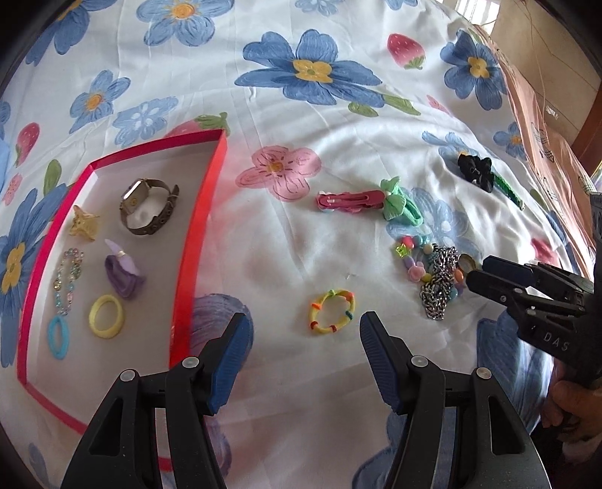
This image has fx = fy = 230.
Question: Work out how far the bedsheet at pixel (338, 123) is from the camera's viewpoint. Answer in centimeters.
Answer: 26.3 centimeters, roughly.

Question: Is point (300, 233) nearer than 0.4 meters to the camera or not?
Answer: Yes

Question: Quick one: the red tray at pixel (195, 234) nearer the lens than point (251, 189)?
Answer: Yes

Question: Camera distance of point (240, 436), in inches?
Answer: Maybe 4.0 inches.

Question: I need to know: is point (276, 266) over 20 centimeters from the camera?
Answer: No

